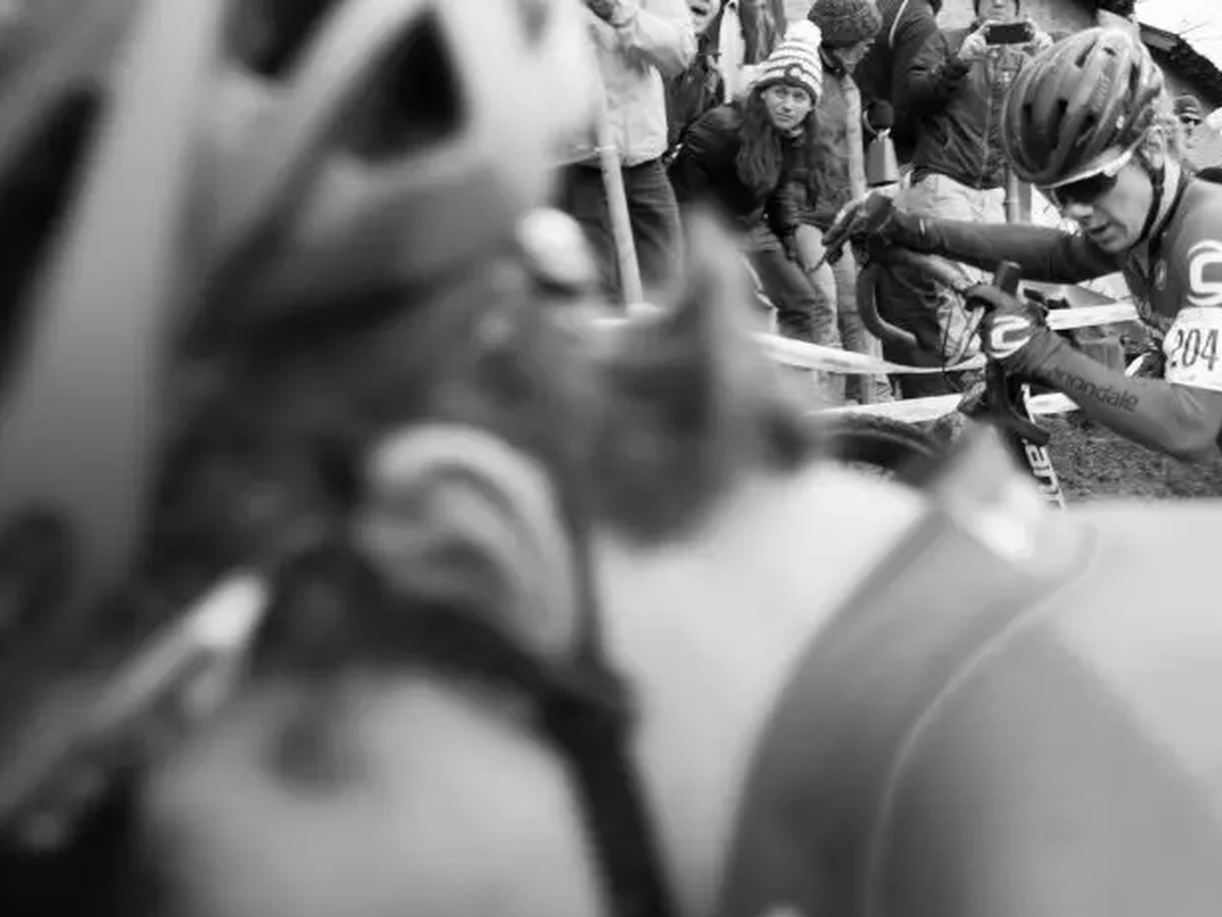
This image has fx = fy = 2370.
camera range to the sunglasses seen at [1090, 183]:
3.6 m.
direct distance the sunglasses seen at [1090, 183]–the long-sleeve jersey seen at [1215, 352]:
0.3 m.
the long-sleeve jersey seen at [1215, 352] depth value:
3.6 m.
the spot at [683, 135] to the spot at [540, 247] straight line:
3.0 m.
Euclidean distance the spot at [110, 709] to the cyclist's helmet seen at [1080, 106]:
2.3 m.
